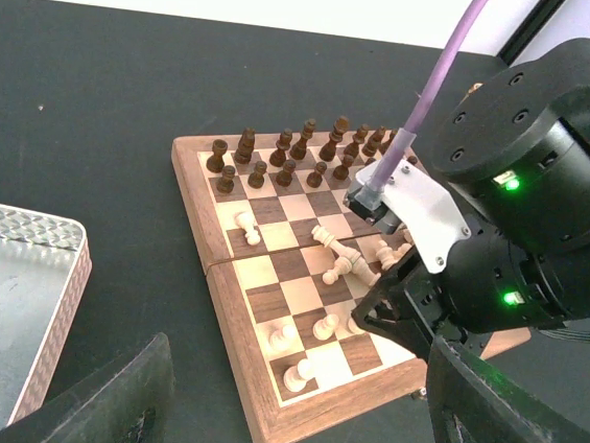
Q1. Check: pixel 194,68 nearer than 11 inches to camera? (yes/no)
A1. No.

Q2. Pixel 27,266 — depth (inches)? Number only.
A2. 12.2

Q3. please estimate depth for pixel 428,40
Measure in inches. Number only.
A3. 31.2

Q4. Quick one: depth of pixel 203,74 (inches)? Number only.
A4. 20.0

